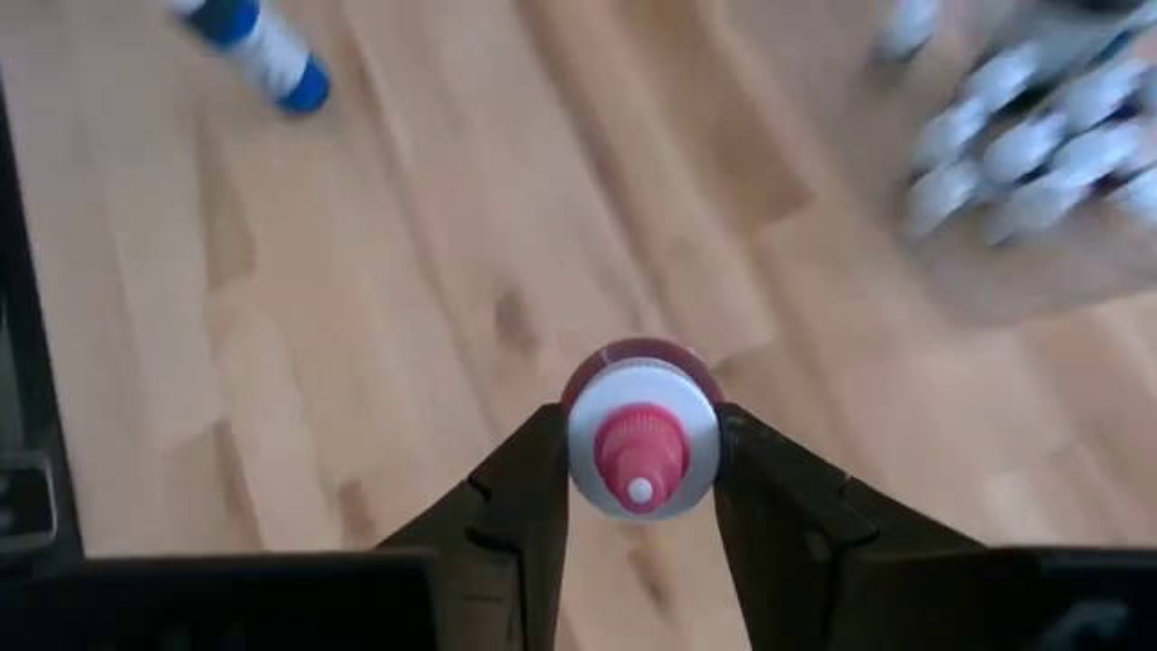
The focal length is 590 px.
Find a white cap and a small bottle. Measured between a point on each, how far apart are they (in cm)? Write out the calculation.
White cap: at (942, 192), depth ≈ 22.7 cm
Small bottle: at (640, 396), depth ≈ 9.5 cm
Offset in the image plane ≈ 14.5 cm
Depth offset = 22.7 − 9.5 = 13.2 cm
Straight-line distance = √(offset in the image plane² + depth offset²) = √(14.5² + 13.2²) = 19.6 cm
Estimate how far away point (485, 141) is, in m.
0.31
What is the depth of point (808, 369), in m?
0.26
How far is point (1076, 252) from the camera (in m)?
0.25
